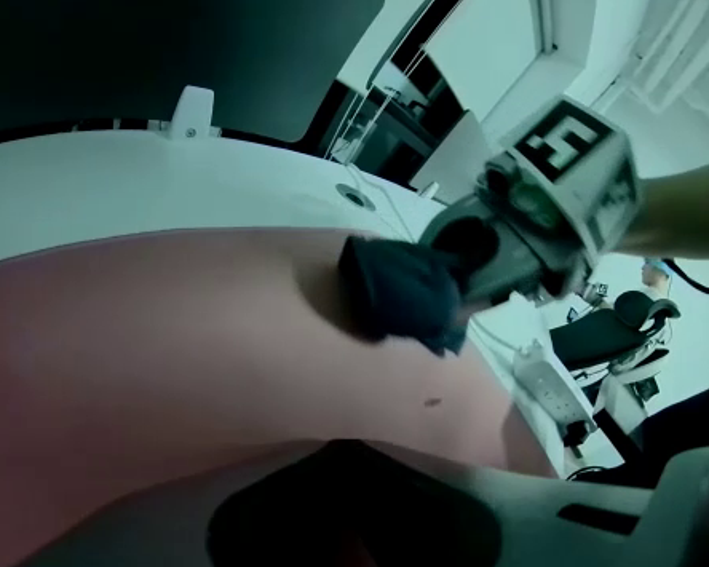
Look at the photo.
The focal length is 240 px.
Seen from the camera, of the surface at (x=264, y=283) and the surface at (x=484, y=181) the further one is the surface at (x=484, y=181).
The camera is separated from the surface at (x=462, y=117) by 484 millimeters.
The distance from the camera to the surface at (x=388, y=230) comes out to 327 millimeters.
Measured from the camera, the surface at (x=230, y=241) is 148 millimeters away.
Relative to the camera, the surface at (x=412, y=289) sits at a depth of 136 millimeters.
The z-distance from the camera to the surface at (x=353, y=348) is 142 millimeters.
